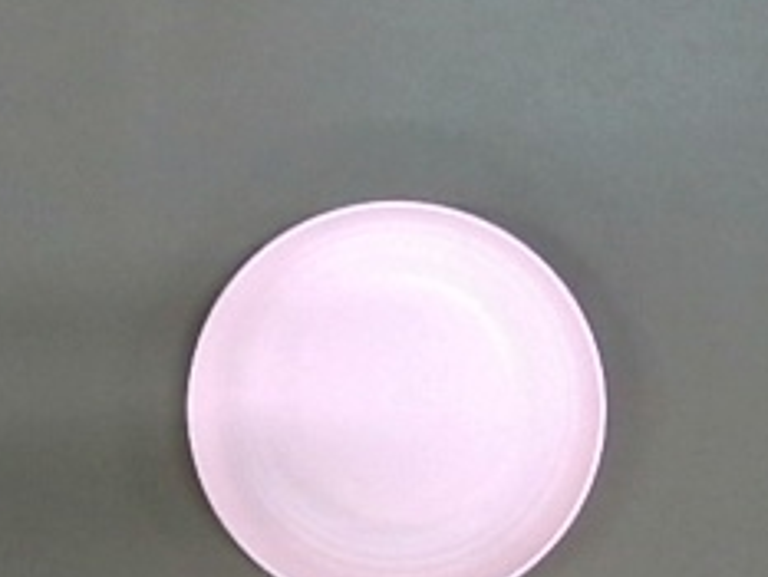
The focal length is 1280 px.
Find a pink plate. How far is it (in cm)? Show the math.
Location: (393, 394)
Edges: (189, 408), (604, 408)
Span in the image = 604 - 189 = 415 px
Actual span ≈ 19.7 cm
Depth = focal length · actual span / span in the image = 1280 · 19.7 / 415 = 60.8 cm
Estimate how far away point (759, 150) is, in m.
0.62
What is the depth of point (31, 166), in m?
0.62
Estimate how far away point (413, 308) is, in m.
0.61
